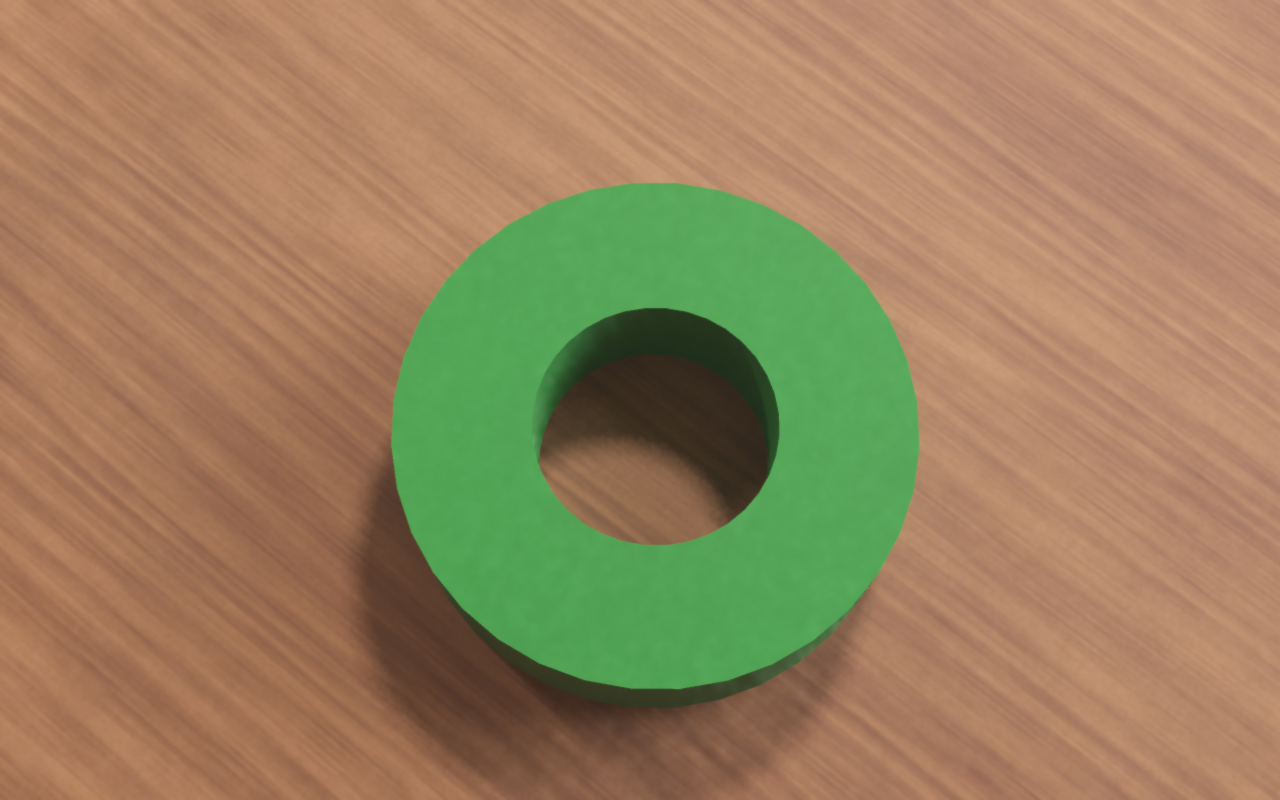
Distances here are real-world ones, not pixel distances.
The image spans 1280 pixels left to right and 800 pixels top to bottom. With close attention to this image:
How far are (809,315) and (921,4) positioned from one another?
0.064 m

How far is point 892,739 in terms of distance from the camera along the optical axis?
0.731ft

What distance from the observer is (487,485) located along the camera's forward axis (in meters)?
0.213

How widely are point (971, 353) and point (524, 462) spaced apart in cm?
6.9

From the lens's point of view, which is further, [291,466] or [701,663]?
[291,466]

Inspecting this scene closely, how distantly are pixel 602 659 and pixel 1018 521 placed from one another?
6.4cm

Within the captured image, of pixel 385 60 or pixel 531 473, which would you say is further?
pixel 385 60

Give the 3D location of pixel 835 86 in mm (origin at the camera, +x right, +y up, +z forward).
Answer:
(29, 47, 252)

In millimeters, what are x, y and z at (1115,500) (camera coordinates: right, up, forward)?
(66, -14, 233)

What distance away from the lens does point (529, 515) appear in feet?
0.695

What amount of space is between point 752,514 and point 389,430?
0.182 ft

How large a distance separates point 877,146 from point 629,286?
0.168ft

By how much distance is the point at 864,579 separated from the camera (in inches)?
8.26

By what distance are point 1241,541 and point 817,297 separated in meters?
0.069

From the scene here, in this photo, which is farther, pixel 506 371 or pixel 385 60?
pixel 385 60

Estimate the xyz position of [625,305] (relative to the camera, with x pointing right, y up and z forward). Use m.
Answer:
(-0.002, 0.012, 0.220)

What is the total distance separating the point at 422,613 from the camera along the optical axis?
22.7 cm

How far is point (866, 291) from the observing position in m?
0.221

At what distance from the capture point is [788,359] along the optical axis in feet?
0.717

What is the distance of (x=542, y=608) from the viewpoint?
0.208 metres

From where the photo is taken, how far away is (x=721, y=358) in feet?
0.758
